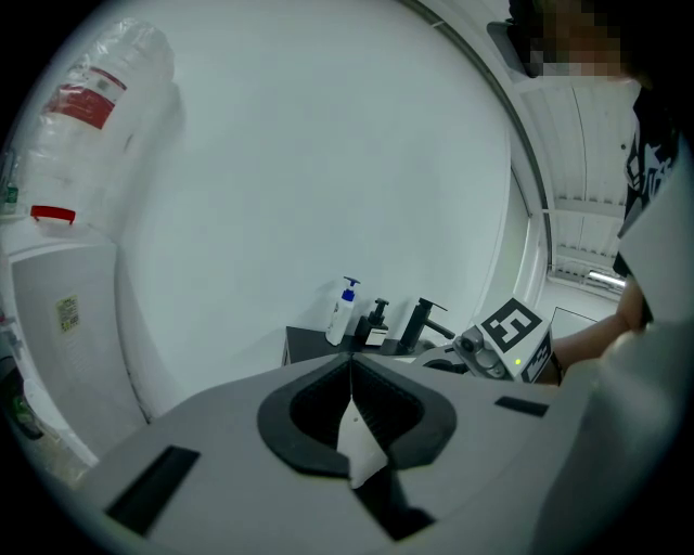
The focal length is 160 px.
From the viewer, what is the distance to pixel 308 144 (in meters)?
0.327

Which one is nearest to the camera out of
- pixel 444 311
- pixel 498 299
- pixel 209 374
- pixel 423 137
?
pixel 209 374

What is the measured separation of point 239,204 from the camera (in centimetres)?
30.4

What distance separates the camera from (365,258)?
0.442 m

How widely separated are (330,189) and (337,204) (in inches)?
1.63

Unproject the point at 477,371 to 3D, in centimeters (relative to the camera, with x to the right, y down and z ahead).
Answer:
(15.0, 11.2, 14.1)

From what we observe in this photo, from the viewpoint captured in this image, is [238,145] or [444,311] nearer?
[238,145]

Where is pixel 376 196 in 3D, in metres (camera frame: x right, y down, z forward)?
(0.083, -0.209, 0.417)

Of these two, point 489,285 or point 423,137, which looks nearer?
point 423,137

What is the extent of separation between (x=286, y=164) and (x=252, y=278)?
27.4 centimetres

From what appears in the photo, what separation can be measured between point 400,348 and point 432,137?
2.436 feet

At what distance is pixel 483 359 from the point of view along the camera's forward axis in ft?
0.459

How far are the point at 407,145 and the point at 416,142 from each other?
0.172ft

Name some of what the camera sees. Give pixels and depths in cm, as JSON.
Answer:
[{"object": "faucet", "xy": [423, 321], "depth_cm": 48.6}]

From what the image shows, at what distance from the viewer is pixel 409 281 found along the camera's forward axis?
0.519 meters

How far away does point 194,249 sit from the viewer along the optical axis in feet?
0.929

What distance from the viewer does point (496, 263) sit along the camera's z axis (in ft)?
2.549

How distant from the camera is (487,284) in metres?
0.774
